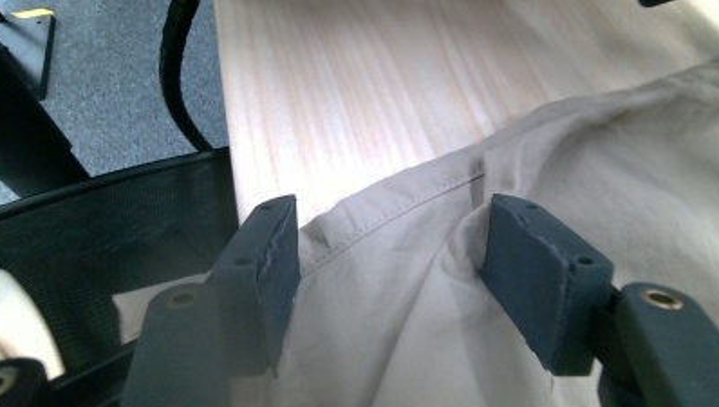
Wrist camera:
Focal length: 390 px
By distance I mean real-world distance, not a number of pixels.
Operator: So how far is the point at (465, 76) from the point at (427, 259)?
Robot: Around 0.079 meters.
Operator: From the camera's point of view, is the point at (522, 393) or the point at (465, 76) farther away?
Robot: The point at (465, 76).
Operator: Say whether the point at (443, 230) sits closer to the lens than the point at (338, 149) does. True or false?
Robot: True.
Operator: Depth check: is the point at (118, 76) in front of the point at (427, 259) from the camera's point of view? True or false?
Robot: False.
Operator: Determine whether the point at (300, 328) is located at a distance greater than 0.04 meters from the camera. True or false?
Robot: True.
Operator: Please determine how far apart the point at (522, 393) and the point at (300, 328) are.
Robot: Around 0.050 meters.
